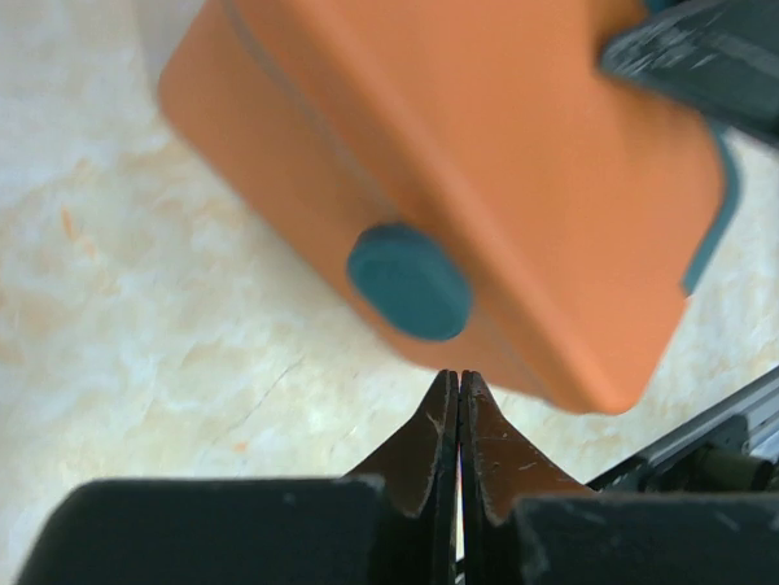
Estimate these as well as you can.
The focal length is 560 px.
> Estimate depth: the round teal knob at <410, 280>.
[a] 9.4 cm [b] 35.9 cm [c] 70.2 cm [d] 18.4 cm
d
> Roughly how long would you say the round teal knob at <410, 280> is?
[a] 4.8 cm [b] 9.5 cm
a
